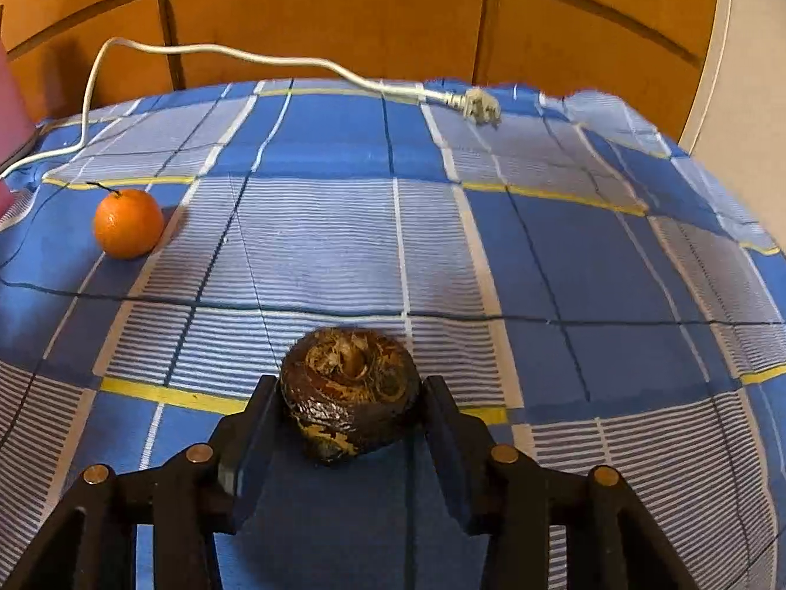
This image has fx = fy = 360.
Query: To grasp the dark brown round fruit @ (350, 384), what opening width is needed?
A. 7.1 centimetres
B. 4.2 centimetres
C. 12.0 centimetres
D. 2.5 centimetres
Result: B
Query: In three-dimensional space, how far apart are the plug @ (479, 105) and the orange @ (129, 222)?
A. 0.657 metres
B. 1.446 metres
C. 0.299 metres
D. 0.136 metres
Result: C
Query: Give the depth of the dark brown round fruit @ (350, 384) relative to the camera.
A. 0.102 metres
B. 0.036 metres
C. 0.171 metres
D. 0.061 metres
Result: A
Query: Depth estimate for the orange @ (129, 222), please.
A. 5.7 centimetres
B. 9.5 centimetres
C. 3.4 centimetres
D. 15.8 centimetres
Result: D
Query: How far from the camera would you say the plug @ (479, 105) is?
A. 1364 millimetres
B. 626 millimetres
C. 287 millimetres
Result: C
